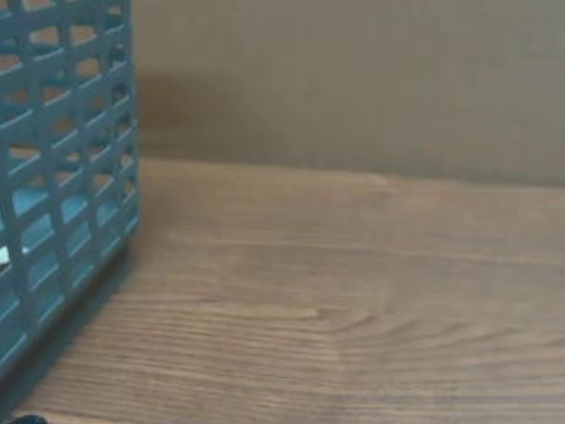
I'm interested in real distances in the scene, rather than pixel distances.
What is the distance between pixel (564, 60) and pixel (439, 74), measured point to point? Tell me briefly.
Answer: roughly 0.121 metres
What is the distance between pixel (319, 321) and pixel (555, 206), measured point to point? Tell me briefly.
Answer: roughly 0.292 metres
What is the distance between pixel (80, 391) and pixel (342, 368), measured point to point? Tell me briefly.
Answer: roughly 0.157 metres
What is the range offset of pixel (564, 60) behind pixel (319, 321)? Tell me briefly.
Answer: by 0.136 metres
